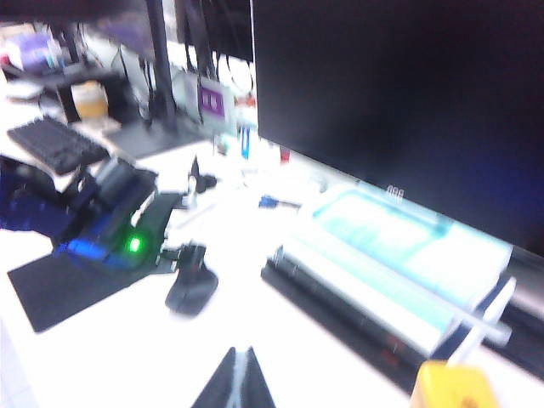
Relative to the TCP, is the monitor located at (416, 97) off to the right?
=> Yes
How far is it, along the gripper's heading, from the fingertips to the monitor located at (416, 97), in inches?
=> 13.9
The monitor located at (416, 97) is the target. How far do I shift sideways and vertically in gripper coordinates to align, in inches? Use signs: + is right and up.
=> (6.0, -1.5)
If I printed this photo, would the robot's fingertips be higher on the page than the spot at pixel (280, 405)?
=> Yes
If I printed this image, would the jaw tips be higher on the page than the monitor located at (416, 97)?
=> No
